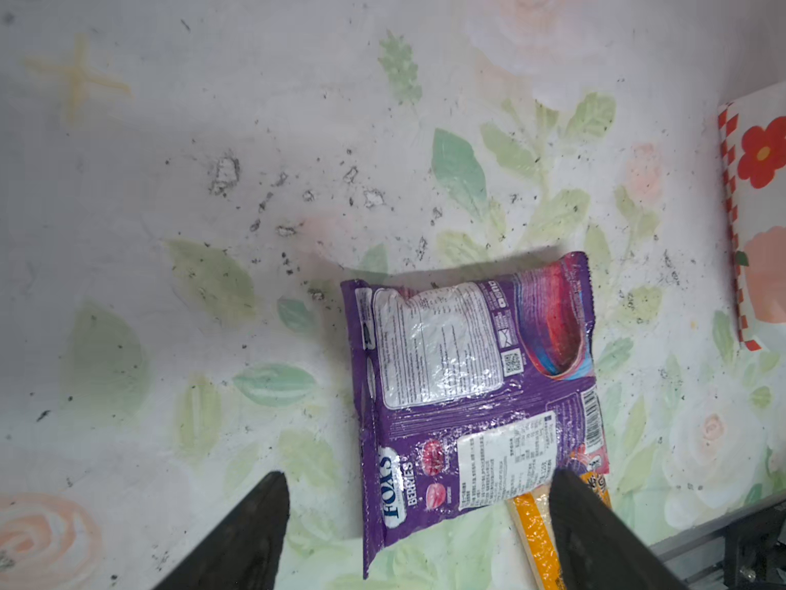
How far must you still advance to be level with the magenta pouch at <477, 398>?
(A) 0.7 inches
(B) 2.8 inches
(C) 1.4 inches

(B) 2.8 inches

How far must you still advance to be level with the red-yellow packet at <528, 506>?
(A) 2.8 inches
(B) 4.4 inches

(A) 2.8 inches

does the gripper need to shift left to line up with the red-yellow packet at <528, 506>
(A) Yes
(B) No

(B) No

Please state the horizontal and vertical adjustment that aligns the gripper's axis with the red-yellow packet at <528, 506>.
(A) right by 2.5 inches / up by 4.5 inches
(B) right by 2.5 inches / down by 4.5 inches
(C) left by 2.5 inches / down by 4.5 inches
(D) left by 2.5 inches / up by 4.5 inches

(B) right by 2.5 inches / down by 4.5 inches

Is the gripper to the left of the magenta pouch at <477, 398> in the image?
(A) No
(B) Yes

(B) Yes

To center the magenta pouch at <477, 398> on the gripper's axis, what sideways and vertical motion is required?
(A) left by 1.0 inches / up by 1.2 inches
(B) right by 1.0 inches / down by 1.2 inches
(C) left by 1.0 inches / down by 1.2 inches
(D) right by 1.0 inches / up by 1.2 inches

(B) right by 1.0 inches / down by 1.2 inches

